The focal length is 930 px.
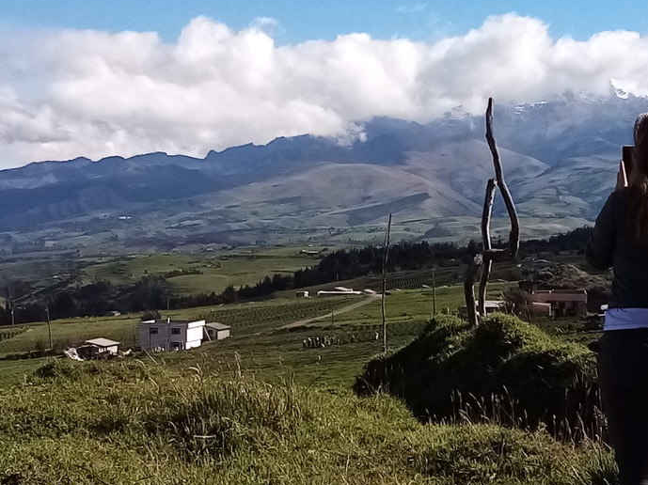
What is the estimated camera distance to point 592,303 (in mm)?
18991

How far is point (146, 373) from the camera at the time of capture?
10342 mm

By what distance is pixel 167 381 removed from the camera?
9.50m

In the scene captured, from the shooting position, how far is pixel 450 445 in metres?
6.85

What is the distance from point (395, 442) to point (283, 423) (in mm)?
947

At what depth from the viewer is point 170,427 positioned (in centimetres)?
786

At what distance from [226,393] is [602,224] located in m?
4.67

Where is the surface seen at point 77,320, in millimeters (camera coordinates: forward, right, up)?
(62039, -16343, -5209)

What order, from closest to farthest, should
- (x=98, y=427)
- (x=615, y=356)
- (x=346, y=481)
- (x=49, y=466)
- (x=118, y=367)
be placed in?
(x=615, y=356) → (x=346, y=481) → (x=49, y=466) → (x=98, y=427) → (x=118, y=367)

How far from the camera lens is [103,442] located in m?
7.84

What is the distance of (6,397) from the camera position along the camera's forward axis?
9333 mm

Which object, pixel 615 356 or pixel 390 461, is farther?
pixel 390 461

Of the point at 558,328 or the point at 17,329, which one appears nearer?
the point at 558,328

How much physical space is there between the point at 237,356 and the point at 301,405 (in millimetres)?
2156

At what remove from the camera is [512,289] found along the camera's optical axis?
25612 millimetres

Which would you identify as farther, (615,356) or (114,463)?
(114,463)

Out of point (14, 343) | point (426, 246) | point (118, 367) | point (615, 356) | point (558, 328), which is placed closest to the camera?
point (615, 356)

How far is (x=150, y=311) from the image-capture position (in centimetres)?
7031

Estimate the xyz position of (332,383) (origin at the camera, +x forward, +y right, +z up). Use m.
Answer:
(12.77, 0.12, -1.93)

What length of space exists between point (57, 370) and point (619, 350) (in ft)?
25.8

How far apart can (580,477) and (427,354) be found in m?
6.40

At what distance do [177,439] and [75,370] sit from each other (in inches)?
130

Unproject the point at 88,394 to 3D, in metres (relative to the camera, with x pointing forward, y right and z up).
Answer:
(9.39, -2.36, -1.52)
